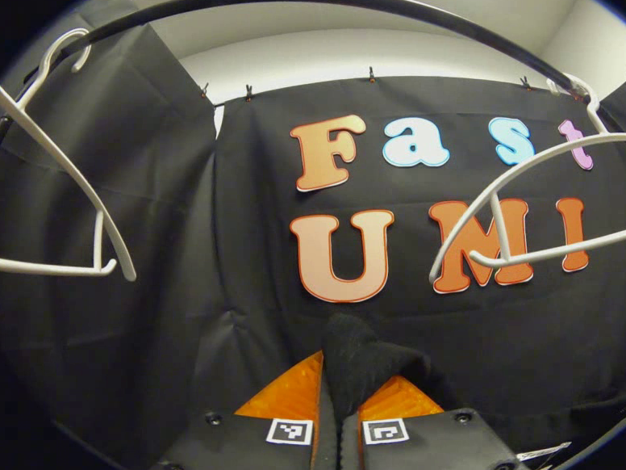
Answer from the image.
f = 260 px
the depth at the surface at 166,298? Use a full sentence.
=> Looking through the camera, the surface at 166,298 is about 63.2 cm away.
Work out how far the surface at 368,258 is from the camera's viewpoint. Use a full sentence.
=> Seen from the camera, the surface at 368,258 lies at a depth of 76.6 cm.
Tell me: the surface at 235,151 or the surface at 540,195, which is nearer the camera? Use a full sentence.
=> The nearer to the camera, of the surface at 235,151 and the surface at 540,195, is the surface at 540,195.
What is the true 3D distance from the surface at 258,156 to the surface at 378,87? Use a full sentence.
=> The real-world distance between the surface at 258,156 and the surface at 378,87 is approximately 59.1 cm.
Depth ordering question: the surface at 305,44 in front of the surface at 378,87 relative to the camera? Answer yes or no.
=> No.
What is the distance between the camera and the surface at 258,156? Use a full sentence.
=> Relative to the camera, the surface at 258,156 sits at a depth of 96.7 cm.
